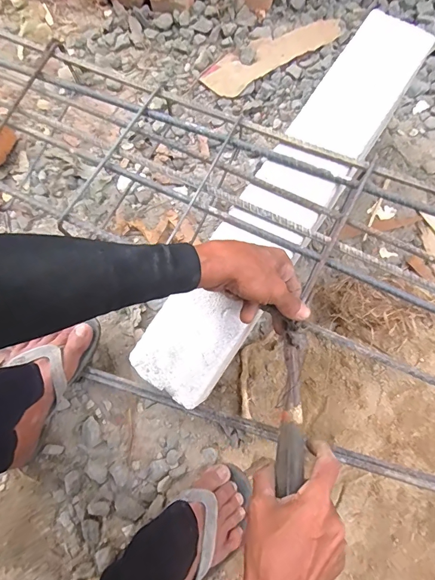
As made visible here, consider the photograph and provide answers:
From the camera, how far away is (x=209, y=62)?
755 mm

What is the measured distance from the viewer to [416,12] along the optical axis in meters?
0.718

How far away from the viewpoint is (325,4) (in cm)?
76.3

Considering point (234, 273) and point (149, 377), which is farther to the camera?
point (149, 377)

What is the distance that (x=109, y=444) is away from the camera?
1.994 ft

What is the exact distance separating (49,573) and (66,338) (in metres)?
0.341

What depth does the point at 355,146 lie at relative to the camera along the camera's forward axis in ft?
1.587

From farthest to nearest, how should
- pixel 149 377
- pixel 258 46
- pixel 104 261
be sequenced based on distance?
pixel 258 46 > pixel 149 377 > pixel 104 261

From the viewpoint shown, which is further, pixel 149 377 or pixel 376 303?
pixel 376 303

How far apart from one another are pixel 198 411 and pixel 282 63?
0.652 meters

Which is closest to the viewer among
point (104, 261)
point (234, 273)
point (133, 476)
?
point (104, 261)

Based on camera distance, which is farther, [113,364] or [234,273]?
[113,364]

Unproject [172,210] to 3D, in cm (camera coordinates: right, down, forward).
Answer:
(-8.1, -14.3, 69.9)

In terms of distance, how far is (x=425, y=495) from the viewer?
0.552 m

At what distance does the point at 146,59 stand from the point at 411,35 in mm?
501

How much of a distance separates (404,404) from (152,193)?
0.544 metres

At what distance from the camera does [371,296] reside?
0.615m

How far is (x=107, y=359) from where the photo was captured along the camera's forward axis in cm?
64.0

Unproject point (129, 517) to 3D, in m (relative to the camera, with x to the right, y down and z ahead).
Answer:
(-0.131, 0.341, 0.586)

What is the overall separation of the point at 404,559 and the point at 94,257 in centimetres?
57.0

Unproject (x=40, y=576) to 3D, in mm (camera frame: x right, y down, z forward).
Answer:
(-256, 415, 568)

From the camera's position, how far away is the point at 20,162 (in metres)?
0.730
